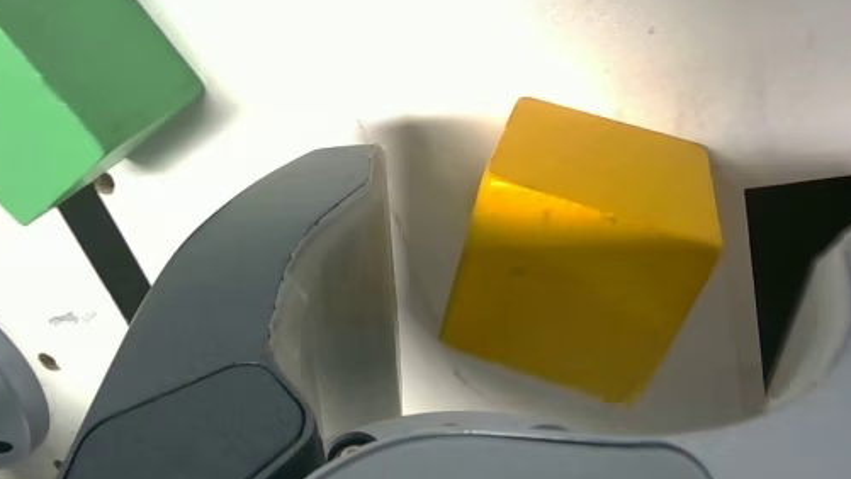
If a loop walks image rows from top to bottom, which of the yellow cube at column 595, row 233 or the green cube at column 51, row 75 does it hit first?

the green cube

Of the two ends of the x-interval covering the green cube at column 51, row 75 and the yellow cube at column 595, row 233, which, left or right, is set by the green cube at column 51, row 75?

left

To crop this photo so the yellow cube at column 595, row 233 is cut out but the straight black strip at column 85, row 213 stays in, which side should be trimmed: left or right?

right

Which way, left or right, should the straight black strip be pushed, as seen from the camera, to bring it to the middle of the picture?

right

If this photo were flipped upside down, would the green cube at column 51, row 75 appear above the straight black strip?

no

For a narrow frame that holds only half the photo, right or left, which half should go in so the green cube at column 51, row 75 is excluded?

right

